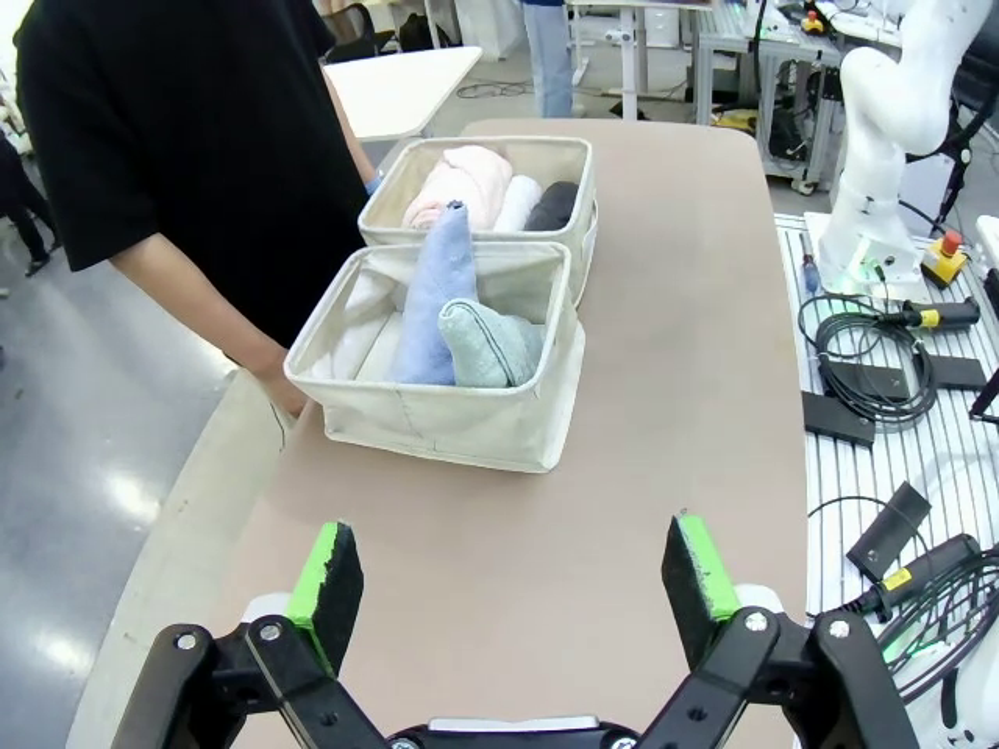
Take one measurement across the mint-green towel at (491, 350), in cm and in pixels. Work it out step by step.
True span ≈ 7.3 cm
Edges: (491, 308), (491, 387)
Span in pixels = 387 - 308 = 79 px
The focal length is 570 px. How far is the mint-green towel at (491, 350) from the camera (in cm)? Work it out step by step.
Depth = focal length · true span / span in pixels = 570 · 7.3 / 79 = 52.7 cm
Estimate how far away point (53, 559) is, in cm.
160.9
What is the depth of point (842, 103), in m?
1.899
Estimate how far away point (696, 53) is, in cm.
205.4
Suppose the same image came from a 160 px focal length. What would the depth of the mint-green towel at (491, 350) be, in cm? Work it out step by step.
Depth = focal length · true span / span in pixels = 160 · 7.3 / 79 = 14.8 cm
